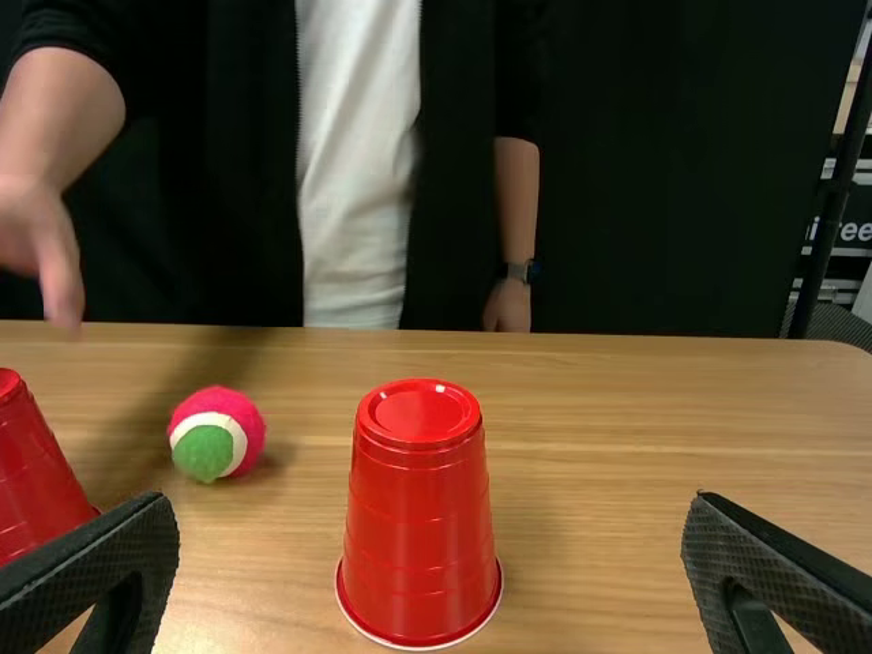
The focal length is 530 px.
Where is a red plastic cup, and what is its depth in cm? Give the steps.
Pixel: (418, 575)
Endpoints: (346, 523), (489, 506)
Size in pixels = √((489 − 346)² + (523 − 506)²) = 144 px
Physical size ≈ 7.5 cm
Distance = focal length × physical size ÷ size in pixels = 530 × 7.5 ÷ 144 = 27.6 cm
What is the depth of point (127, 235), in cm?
69.1
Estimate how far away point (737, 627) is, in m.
0.079
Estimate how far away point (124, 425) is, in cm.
45.2
